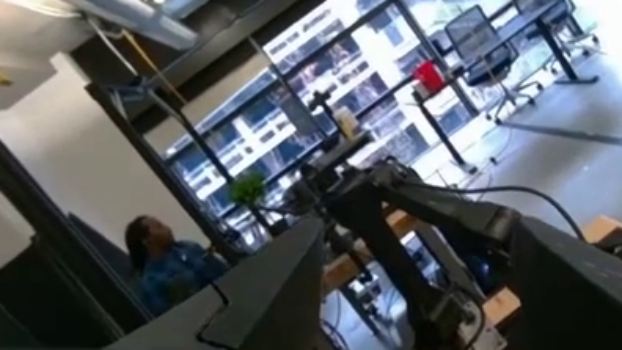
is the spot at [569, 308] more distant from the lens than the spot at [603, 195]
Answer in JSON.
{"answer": false}

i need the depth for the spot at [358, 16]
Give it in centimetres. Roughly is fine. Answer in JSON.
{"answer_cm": 426}

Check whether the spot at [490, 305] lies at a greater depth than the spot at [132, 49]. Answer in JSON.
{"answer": false}

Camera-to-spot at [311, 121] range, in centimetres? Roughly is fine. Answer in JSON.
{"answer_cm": 437}

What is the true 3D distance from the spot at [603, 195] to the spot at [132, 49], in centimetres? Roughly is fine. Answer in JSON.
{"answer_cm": 382}

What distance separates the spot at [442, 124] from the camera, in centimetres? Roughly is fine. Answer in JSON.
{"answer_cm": 433}

